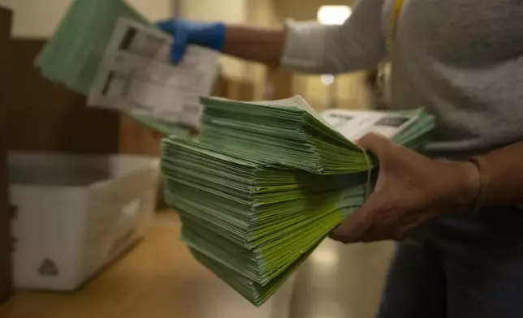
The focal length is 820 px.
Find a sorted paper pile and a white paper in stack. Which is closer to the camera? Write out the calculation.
Sorted paper pile: pixel (266, 186), depth ≈ 87.6 cm
White paper in stack: pixel (153, 75), depth ≈ 131.4 cm
Compare the depths: 87.6 < 131.4
Closer: sorted paper pile
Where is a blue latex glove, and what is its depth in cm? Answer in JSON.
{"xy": [192, 36], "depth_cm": 130.7}
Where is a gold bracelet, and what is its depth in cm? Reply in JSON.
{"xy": [481, 182], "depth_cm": 94.6}
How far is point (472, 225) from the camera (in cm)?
104.2
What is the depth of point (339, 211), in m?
0.971
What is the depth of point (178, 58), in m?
1.302
